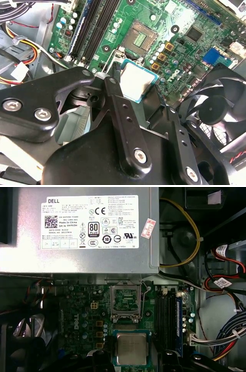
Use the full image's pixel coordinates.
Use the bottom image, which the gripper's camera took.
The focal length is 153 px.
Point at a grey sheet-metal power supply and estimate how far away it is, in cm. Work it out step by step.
Pixel: (23, 256)
Edge pixels: (17, 230), (159, 230)
Size in pixels = 159 − 17 = 142 px
Physical size ≈ 11.2 cm
Depth = focal length × physical size ÷ size in pixels = 153 × 11.2 ÷ 142 = 12.1 cm
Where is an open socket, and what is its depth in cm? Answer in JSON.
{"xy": [125, 302], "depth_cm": 26.0}
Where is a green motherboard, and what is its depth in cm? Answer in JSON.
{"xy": [85, 314], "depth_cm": 25.9}
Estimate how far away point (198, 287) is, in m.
0.247
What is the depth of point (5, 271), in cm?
12.0
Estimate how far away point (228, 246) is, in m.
0.199
